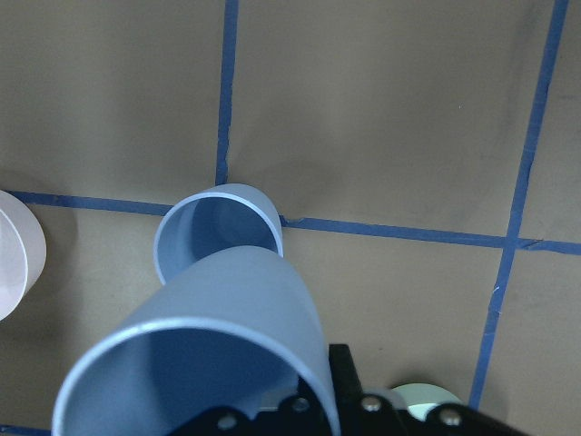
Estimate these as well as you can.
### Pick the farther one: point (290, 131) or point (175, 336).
point (290, 131)

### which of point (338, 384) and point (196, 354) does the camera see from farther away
point (196, 354)

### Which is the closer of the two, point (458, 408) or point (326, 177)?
point (458, 408)

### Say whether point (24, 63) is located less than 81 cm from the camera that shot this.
yes

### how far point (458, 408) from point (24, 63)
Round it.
38 cm

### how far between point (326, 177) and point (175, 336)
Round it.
19 cm

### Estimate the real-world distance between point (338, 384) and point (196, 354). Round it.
9 cm

